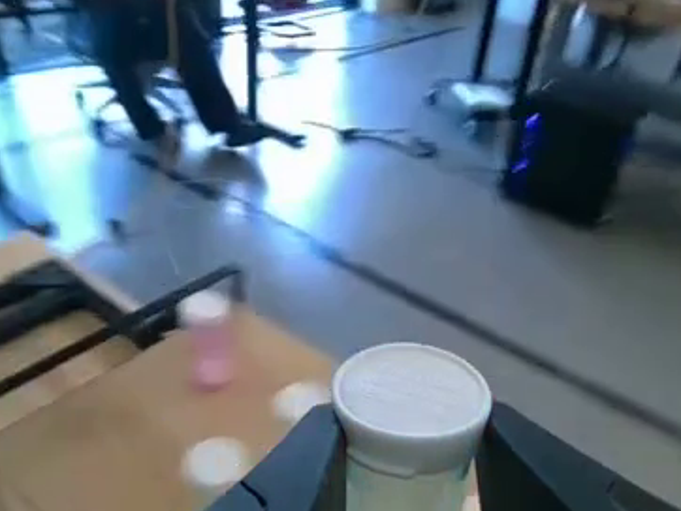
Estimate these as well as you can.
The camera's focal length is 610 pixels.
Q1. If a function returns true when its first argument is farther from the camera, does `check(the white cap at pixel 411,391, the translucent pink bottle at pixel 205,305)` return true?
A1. No

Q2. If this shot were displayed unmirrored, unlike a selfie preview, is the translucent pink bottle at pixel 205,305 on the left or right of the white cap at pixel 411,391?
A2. Left

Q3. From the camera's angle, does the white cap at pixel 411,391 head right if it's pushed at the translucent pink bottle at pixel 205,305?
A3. No

